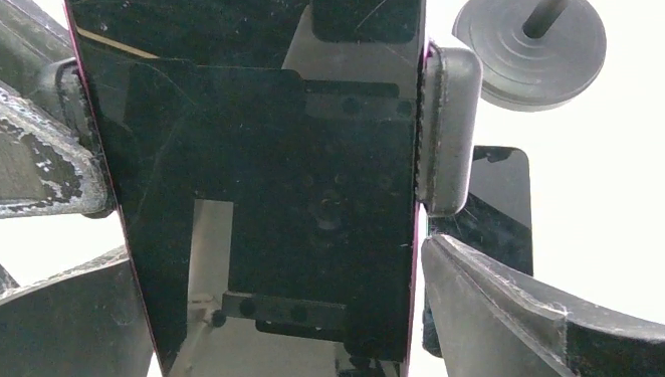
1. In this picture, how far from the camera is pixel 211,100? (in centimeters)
About 8.3 centimeters.
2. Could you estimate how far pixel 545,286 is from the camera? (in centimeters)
About 10.1 centimeters.
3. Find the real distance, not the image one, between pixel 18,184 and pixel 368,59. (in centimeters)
About 7.5 centimeters.
